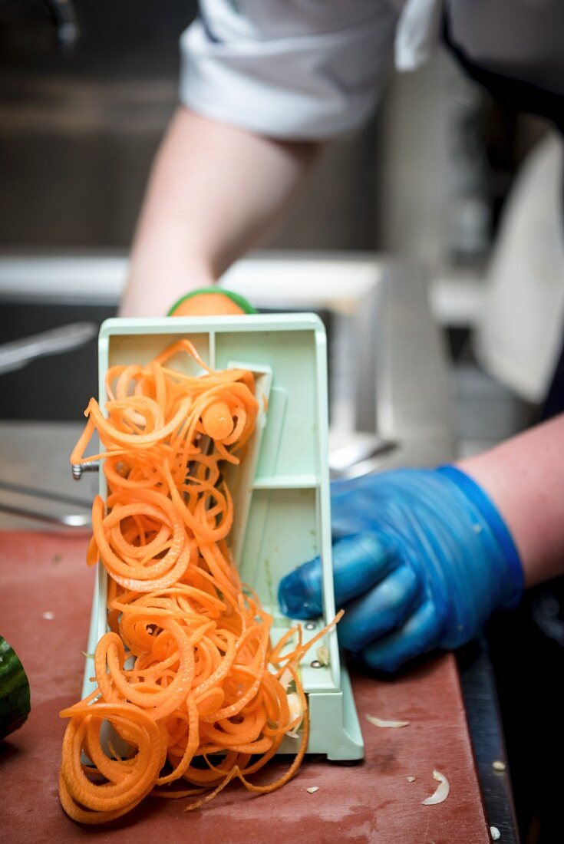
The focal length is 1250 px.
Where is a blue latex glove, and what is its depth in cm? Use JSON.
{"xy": [410, 564], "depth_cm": 74.0}
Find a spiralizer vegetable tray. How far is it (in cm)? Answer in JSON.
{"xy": [265, 482], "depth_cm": 70.7}
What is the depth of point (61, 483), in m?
0.994
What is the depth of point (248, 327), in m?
0.685
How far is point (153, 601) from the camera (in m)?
0.641
